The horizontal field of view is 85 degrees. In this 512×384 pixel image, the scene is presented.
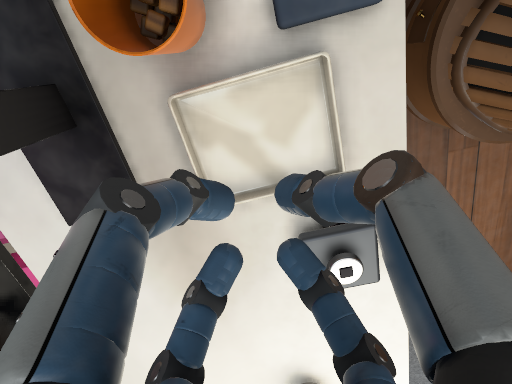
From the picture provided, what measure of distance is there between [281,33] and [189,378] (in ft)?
1.258

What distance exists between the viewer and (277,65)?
35.6 centimetres

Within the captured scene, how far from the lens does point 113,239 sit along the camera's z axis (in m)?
0.075

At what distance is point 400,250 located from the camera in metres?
0.068

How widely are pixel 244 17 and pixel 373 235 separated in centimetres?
37.6

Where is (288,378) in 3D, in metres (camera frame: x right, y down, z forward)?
(0.079, 0.454, 0.682)

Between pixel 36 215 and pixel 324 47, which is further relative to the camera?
pixel 36 215

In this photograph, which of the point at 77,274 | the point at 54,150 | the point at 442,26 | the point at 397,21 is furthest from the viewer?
the point at 442,26

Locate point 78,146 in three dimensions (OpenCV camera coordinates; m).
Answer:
(-0.264, -0.068, 0.416)

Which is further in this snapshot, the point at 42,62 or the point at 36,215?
the point at 36,215

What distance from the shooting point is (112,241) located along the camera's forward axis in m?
0.074

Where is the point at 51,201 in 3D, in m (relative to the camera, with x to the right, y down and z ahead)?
(-0.342, 0.016, 0.467)

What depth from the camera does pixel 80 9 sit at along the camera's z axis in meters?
0.242

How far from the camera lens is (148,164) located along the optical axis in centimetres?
44.2

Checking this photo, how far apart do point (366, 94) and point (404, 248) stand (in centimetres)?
38.8

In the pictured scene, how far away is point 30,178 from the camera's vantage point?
1.474 ft

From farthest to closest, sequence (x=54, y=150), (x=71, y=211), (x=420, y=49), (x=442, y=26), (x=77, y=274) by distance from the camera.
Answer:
(x=420, y=49) → (x=442, y=26) → (x=71, y=211) → (x=54, y=150) → (x=77, y=274)

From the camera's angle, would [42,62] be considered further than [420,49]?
No

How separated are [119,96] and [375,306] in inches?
23.93

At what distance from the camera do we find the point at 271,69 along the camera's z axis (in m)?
0.359

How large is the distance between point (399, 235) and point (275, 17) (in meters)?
0.373

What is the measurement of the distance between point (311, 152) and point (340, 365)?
0.332m

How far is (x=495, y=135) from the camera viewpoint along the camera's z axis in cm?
90.1
